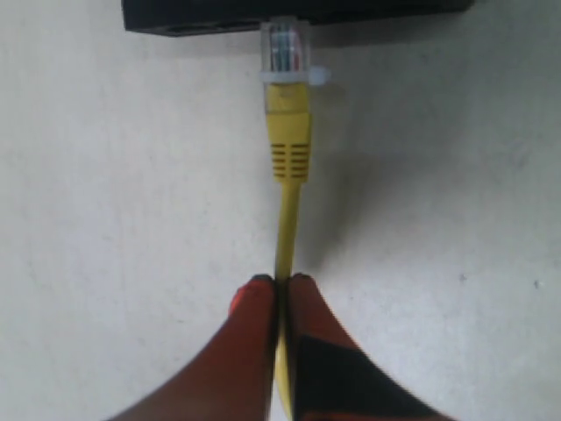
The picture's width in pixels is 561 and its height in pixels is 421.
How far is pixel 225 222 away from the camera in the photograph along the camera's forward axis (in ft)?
0.48

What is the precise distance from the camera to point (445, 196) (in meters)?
0.12

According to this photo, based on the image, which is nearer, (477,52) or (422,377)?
(477,52)

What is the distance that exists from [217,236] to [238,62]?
5.7 centimetres

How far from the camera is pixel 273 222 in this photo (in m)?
0.14

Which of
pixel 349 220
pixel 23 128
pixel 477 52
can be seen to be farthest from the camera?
pixel 23 128

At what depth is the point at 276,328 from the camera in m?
0.10

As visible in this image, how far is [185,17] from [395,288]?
0.10 meters

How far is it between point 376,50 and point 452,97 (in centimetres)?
2.4

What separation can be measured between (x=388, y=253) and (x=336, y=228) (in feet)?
0.06

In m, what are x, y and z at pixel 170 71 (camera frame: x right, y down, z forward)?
(-0.035, -0.038, 0.138)

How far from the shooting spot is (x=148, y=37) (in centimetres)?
13.8

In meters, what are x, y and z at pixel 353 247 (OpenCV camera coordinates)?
(0.023, 0.017, 0.132)

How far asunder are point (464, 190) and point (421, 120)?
23mm

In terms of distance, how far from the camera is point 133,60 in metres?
0.14

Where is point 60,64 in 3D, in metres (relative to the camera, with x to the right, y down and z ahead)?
(-0.075, -0.044, 0.150)

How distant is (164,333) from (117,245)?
0.04 meters

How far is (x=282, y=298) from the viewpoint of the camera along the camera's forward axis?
0.344ft

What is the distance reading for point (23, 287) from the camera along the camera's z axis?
0.587ft

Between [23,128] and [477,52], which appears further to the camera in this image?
[23,128]

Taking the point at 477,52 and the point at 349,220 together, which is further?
the point at 349,220

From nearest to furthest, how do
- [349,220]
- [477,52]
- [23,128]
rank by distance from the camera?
[477,52]
[349,220]
[23,128]

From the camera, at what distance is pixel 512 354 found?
126 mm
